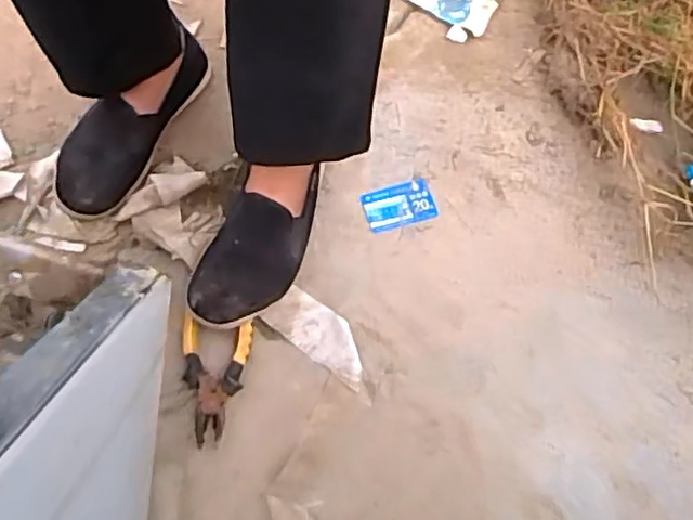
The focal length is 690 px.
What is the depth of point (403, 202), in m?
0.837
